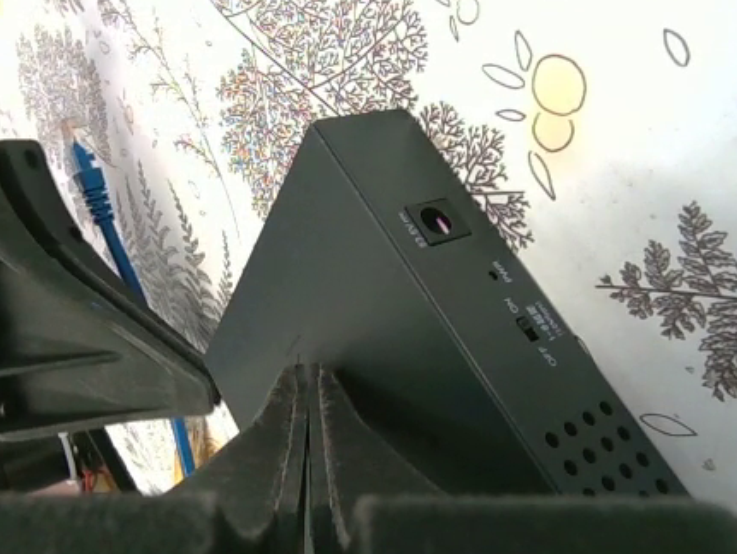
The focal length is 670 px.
Input: Tell me the distance between the spot at pixel 546,462 and the spot at pixel 149,211. Report lengths in centimeters. Say it as you would aloud.
Output: Twenty-one centimetres
Input: Does the spot at pixel 672,180 fall at a range of less than 30 centimetres from the camera? (yes/no)
Output: Yes
Input: What's the depth to the spot at pixel 513,433, in centimeters? Say it as you would aloud.
Output: Eleven centimetres
